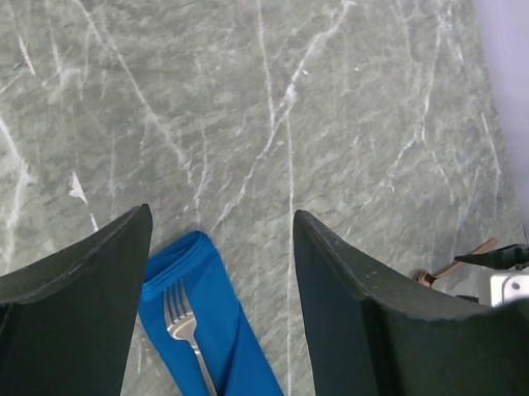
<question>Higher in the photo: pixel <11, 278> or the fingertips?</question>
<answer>The fingertips.</answer>
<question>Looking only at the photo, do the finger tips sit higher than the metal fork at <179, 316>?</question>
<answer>Yes.</answer>
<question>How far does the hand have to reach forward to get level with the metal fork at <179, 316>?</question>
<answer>1.7 in.</answer>
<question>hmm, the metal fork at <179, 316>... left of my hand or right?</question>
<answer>Left.</answer>
